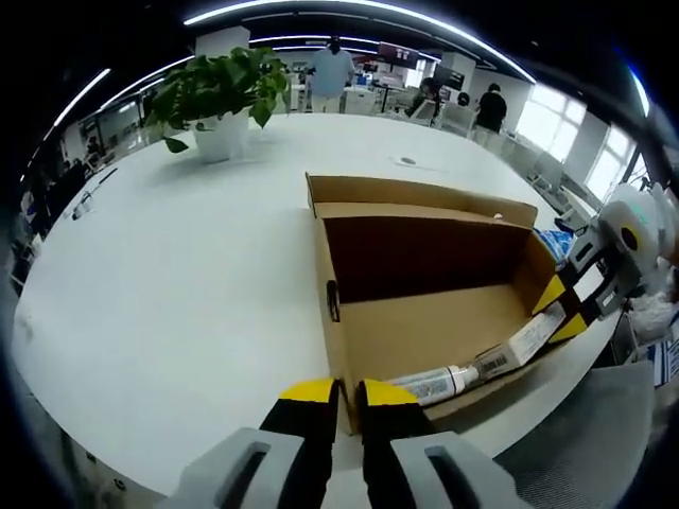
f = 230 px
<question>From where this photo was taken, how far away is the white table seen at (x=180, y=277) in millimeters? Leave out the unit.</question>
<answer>223</answer>
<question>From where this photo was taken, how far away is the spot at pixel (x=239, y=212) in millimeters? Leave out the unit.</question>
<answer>307</answer>
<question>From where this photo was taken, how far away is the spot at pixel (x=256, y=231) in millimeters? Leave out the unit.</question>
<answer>285</answer>
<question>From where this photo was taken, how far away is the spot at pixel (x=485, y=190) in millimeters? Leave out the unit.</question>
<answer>497</answer>
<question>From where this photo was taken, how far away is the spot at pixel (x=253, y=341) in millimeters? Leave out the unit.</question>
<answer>193</answer>
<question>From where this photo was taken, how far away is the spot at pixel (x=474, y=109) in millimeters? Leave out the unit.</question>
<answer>2106</answer>
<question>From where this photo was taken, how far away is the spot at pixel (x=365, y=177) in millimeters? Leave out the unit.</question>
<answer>309</answer>
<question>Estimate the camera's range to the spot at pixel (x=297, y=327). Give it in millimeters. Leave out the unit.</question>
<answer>210</answer>
